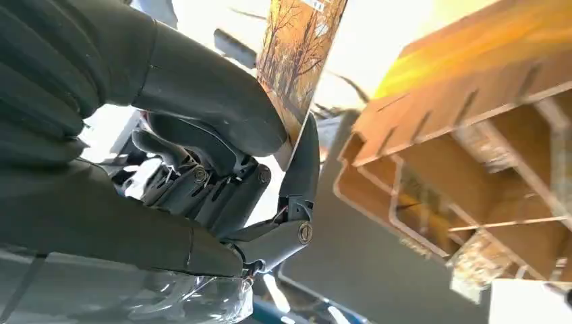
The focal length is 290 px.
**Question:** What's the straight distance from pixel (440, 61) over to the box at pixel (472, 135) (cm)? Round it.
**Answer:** Approx. 6 centimetres.

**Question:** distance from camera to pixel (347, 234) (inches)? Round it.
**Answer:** Approx. 15 inches.

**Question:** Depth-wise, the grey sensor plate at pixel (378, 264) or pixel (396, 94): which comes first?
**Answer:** Pixel (396, 94).

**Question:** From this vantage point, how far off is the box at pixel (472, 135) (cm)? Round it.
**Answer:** Approx. 20 centimetres.

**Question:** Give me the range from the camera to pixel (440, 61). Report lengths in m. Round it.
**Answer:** Approx. 0.20 metres.

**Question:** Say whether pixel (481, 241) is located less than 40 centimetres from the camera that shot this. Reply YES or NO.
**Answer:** YES.

